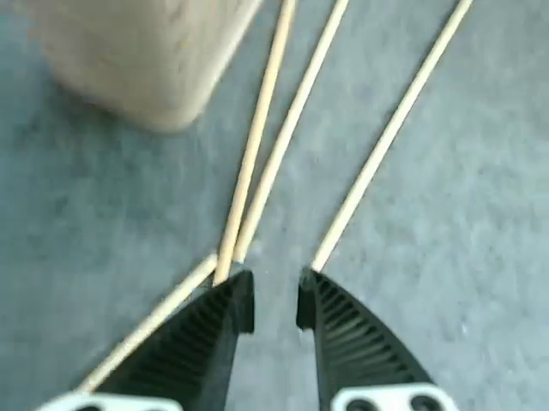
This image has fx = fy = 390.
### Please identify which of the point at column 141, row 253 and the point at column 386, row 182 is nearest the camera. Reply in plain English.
Should be the point at column 141, row 253.

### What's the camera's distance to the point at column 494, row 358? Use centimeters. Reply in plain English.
19.8 centimetres or so.

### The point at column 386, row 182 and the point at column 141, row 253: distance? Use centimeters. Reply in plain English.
They're about 12.0 centimetres apart.

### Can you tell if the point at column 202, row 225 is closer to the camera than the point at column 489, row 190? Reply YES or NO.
YES

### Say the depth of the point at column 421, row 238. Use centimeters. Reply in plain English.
Estimated at 19.5 centimetres.

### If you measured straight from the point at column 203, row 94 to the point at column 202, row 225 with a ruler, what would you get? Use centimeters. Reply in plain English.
Just about 5.7 centimetres.

